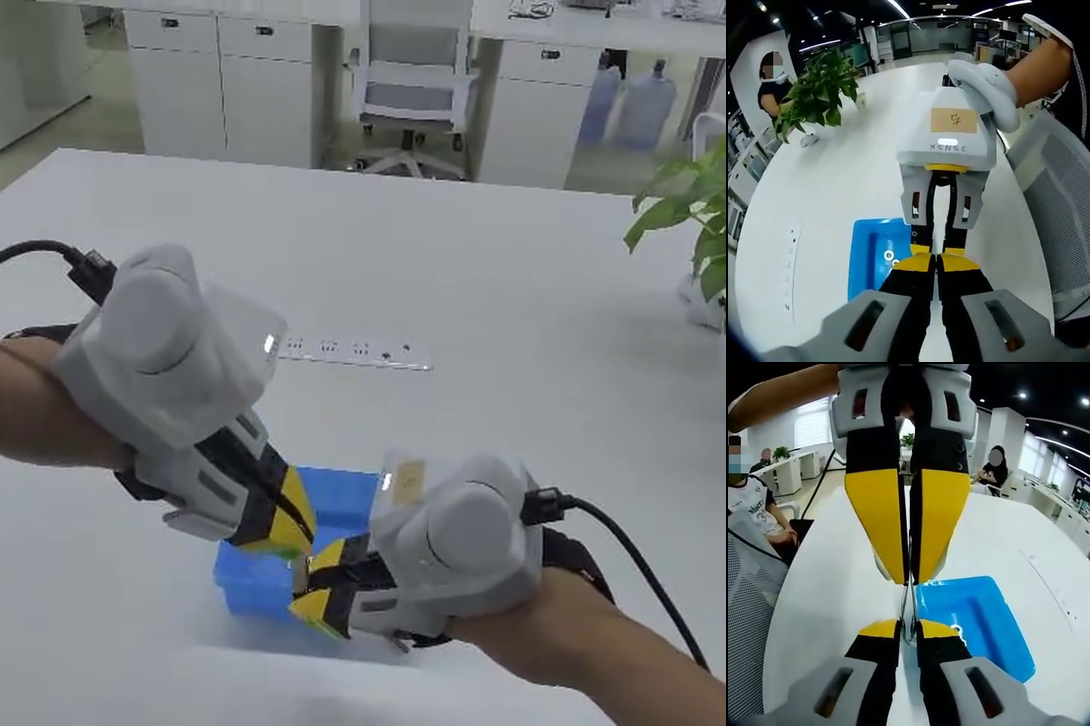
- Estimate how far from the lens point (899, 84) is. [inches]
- 35.4 in
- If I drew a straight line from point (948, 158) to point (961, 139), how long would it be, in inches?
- 0.5 in
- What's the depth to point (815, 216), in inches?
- 14.7 in
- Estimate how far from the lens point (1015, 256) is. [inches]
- 8.5 in
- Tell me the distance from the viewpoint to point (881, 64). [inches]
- 197.8 in
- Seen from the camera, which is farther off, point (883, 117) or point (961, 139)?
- point (883, 117)
